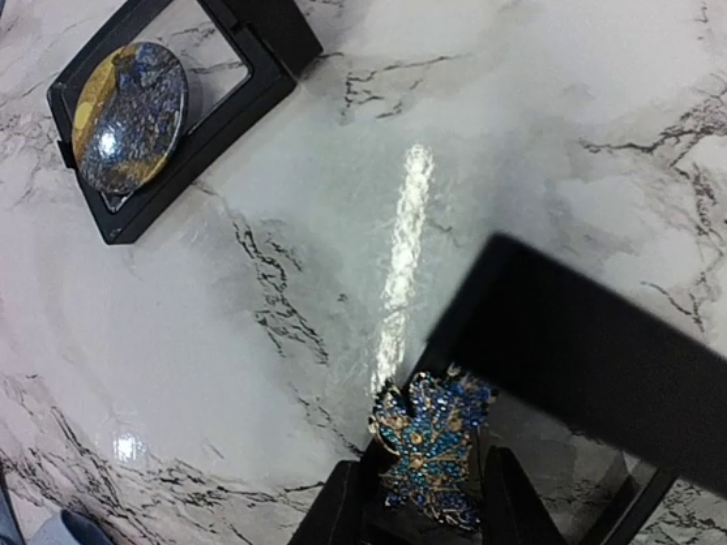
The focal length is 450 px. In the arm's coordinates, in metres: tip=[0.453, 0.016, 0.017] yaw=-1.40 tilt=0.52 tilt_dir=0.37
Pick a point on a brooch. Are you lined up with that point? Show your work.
Brooch: at (427, 425)
Where the gripper would land: (412, 474)
Offset right in the picture ≈ 0.004 m
Offset up in the picture ≈ 0.012 m
Picture right, in the arm's axes = (cos(yaw), sin(yaw)) = (cos(-1.40), sin(-1.40)) = (0.170, -0.985)
Picture up, in the arm's axes = (-sin(yaw), cos(yaw)) = (0.985, 0.170)
Move = offset right × picture right + offset up × picture up = 0.004 × (0.170, -0.985) + 0.012 × (0.985, 0.170) = (0.013, -0.002) m
New position = tip + move = (0.453, 0.016) + (0.013, -0.002) = (0.466, 0.014) m
Length of the move = √(0.013² + (-0.002)²) = 0.013 m
Lined up (within 0.02 m)? 0.013 < 0.02, so yes
